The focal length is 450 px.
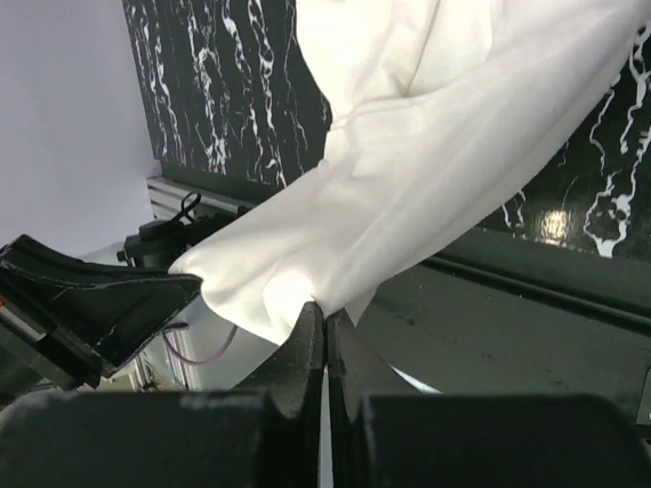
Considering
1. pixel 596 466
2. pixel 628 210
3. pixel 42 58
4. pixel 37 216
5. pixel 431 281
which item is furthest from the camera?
pixel 37 216

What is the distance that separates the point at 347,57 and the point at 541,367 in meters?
0.277

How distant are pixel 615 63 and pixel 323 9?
0.225 meters

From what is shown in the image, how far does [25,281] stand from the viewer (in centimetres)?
26.9

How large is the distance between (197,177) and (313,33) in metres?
0.375

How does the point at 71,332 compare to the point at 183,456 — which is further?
the point at 71,332

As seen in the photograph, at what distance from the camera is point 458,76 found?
282 mm

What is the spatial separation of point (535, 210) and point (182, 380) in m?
0.995

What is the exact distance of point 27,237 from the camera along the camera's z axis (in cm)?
30.0

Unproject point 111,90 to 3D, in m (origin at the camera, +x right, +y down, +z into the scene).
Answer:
(-0.362, -0.259, 0.761)

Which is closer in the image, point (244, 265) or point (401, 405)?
point (401, 405)

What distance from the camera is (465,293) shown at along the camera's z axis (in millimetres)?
355

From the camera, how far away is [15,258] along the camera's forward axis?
27.8cm

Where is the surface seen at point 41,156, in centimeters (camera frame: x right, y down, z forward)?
(-45.8, -14.2, 72.3)

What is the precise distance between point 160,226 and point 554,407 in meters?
0.565

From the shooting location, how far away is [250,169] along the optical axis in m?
0.556

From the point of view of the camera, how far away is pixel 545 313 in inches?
12.06

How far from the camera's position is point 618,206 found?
0.836ft

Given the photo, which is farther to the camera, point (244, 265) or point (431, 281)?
point (431, 281)

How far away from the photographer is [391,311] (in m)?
0.427

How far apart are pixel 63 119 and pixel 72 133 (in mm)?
24

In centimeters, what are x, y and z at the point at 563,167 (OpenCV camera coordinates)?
(14.7, -4.7, 27.2)

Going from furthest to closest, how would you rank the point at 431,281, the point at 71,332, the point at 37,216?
1. the point at 37,216
2. the point at 431,281
3. the point at 71,332
